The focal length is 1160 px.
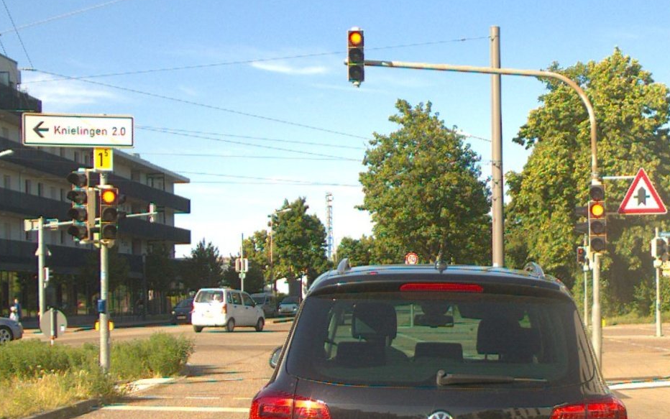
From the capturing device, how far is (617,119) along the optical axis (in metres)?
48.8

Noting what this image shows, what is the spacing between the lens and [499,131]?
51.6 m

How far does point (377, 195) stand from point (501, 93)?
19.4 m

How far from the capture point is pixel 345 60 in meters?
19.5

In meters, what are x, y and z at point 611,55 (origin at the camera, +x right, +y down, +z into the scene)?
(12.15, -6.50, 50.64)

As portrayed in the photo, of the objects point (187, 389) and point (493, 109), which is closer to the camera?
point (187, 389)

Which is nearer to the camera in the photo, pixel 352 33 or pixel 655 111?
pixel 352 33

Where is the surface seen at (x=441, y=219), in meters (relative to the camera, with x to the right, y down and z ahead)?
(6.25, 0.54, 68.53)

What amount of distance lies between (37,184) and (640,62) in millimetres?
45578

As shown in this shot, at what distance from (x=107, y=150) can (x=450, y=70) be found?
5862 mm

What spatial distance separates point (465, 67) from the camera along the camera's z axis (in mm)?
19648

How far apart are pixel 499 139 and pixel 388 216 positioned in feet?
56.6

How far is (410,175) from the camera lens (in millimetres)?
66205

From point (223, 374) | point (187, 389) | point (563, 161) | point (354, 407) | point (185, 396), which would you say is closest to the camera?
point (354, 407)

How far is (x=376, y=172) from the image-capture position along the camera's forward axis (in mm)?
69036

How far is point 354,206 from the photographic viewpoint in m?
70.2

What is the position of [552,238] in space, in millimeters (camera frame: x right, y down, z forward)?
(9331, 1141, 49248)

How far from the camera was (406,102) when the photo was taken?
224 feet

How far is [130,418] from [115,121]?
22.1ft

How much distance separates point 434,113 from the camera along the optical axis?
69.3m

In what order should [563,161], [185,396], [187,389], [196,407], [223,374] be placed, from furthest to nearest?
1. [563,161]
2. [223,374]
3. [187,389]
4. [185,396]
5. [196,407]

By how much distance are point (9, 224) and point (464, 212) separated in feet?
96.5

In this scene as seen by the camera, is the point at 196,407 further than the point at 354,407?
Yes
